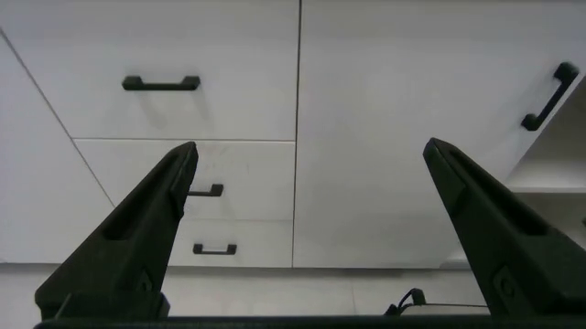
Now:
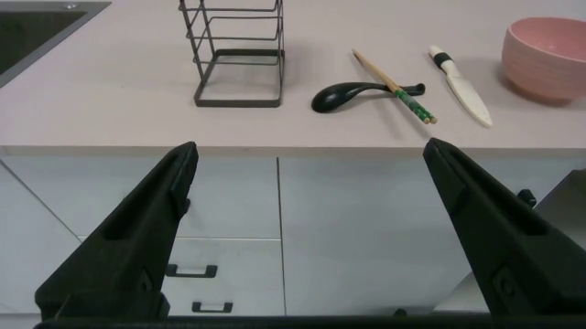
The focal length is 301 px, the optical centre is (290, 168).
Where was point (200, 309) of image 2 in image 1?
[202, 251]
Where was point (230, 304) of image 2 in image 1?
[234, 247]
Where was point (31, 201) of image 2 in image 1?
[23, 84]
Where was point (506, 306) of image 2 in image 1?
on the gripper
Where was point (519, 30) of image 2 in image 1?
out of view
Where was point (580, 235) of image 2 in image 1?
out of view
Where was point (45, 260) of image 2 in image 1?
[36, 181]
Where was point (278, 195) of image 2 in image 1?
[296, 66]
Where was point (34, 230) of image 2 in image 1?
[25, 133]
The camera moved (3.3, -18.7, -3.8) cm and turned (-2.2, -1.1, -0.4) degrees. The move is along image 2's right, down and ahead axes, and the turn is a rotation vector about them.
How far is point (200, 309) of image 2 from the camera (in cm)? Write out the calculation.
Match in image 1: (202, 251)
Lens distortion: small
With the camera's turn undone = (202, 251) rotated by (2.2, 1.1, 0.4) degrees = (209, 238)
Shift in y = 238 - 309 = -71 px
Pixels from centre = 238 - 168 = 70 px
Depth = (focal length * move down - pixels from centre * move ahead) / shift = (301 * (-18.7) - 70 * (-3.8)) / (-71) = (-5628.7 - (-266)) / (-71) = -5362.7 / (-71) = 75.5 cm
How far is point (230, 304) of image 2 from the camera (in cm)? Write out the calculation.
Match in image 1: (234, 247)
Lens distortion: small
With the camera's turn undone = (234, 247) rotated by (2.2, 1.1, 0.4) degrees = (240, 234)
Shift in y = 234 - 304 = -70 px
Pixels from centre = 234 - 168 = 66 px
Depth = (focal length * move down - pixels from centre * move ahead) / shift = (301 * (-18.7) - 66 * (-3.8)) / (-70) = (-5628.7 - (-250.8)) / (-70) = -5377.9 / (-70) = 76.8 cm
